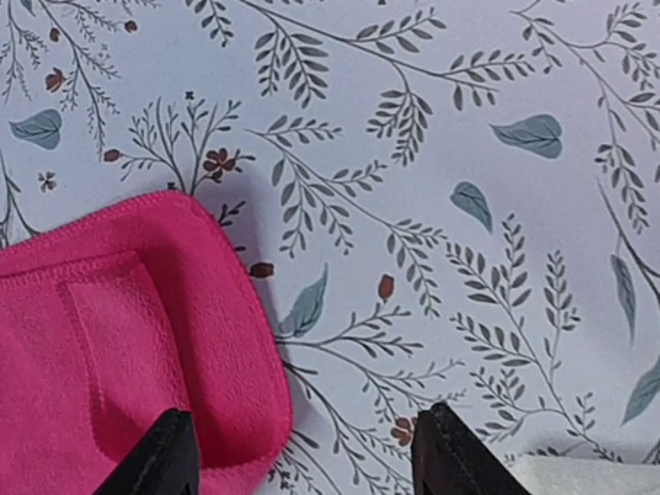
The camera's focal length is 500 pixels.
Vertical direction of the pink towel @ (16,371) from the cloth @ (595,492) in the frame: up
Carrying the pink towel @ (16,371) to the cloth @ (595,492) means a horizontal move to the right in the frame.
